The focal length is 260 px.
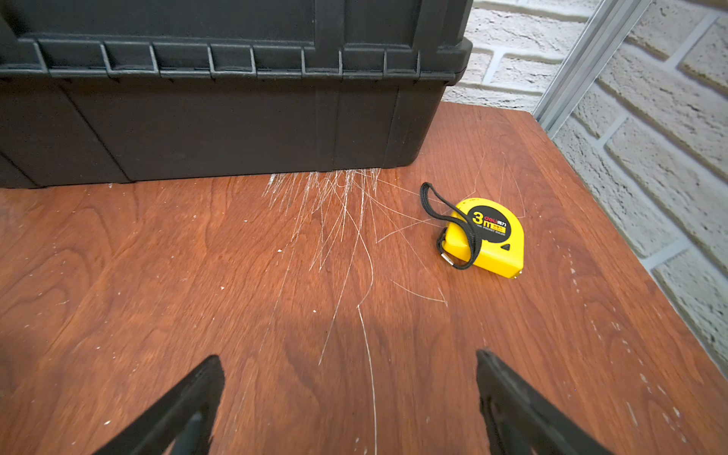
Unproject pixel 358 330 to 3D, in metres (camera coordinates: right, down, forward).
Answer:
(0.003, 0.065, 0.169)

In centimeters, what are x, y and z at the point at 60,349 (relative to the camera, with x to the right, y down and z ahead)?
(-17.4, 6.9, 15.0)

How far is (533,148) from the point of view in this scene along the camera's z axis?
32.5cm

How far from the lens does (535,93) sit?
42.8cm

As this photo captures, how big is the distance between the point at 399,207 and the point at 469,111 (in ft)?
0.73

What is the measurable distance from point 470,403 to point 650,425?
0.11 m

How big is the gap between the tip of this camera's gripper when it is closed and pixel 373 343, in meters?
0.07

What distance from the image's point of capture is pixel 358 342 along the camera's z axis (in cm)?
16.4

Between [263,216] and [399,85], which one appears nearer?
[399,85]

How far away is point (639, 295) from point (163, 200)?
1.362 feet

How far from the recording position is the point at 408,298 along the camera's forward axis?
186mm

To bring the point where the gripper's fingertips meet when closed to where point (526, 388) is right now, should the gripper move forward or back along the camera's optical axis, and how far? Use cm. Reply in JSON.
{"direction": "back", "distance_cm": 2.2}

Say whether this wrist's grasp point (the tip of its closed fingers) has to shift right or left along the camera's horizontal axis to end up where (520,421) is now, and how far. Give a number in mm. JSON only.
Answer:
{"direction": "right", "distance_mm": 47}

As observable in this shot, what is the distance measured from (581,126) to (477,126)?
20.3cm

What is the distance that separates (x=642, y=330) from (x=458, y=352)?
0.499ft

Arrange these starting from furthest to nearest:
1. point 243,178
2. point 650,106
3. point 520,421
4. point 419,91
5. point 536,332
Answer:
point 650,106 → point 243,178 → point 419,91 → point 536,332 → point 520,421

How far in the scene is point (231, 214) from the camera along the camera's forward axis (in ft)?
0.73

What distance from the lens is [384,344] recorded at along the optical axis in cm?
16.4

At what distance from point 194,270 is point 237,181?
0.297ft

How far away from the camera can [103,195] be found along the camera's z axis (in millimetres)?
223

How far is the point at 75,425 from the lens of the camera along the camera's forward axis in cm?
13.0

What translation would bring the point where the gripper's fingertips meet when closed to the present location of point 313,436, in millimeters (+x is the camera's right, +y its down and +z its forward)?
(-22, 53, 38)

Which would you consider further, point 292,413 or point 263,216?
point 263,216

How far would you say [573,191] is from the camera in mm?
284

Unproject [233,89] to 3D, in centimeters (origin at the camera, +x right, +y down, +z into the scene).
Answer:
(-8.5, -8.9, 18.0)

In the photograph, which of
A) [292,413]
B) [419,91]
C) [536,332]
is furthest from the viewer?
[419,91]

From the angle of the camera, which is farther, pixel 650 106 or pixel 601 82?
pixel 601 82
